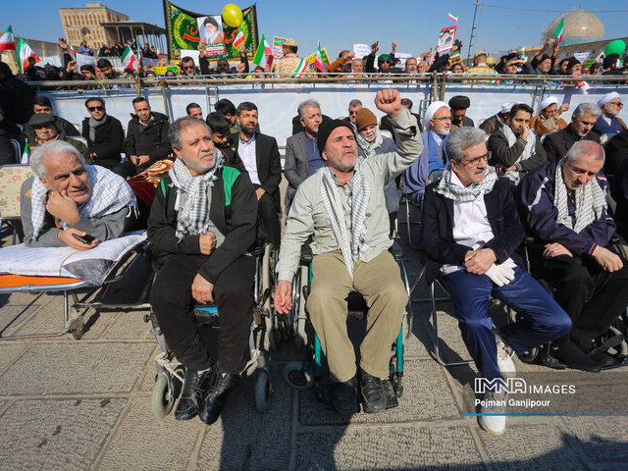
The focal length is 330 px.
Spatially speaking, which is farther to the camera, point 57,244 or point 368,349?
point 57,244

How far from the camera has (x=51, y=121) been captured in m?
3.78

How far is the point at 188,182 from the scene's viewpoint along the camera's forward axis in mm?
2590

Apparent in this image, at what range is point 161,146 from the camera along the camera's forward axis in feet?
19.1

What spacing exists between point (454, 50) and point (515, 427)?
1074cm

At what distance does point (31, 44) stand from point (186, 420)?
5101 centimetres

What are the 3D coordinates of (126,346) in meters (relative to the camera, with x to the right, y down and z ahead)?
(-1.67, 0.99, 2.96)

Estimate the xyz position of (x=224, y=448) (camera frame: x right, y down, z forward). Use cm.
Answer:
(-55, 131, 204)

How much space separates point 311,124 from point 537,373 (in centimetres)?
354

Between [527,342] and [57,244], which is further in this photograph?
[57,244]

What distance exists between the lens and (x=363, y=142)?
3.81 m

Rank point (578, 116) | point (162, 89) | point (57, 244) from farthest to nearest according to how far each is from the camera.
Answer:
point (162, 89), point (578, 116), point (57, 244)

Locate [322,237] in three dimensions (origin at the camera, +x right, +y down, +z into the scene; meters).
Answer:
(0.07, 0.02, 2.62)

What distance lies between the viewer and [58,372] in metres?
2.69

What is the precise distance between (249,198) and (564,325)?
2424 mm

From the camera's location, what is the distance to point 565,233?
2.62m

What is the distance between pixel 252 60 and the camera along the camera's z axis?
44.0 ft

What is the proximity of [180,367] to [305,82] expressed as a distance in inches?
275

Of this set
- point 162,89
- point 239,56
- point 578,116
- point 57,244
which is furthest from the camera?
point 239,56

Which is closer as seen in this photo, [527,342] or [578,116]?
[527,342]

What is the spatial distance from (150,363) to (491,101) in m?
8.58

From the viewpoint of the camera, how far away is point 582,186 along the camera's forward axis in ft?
8.69

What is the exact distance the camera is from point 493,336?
2.24m
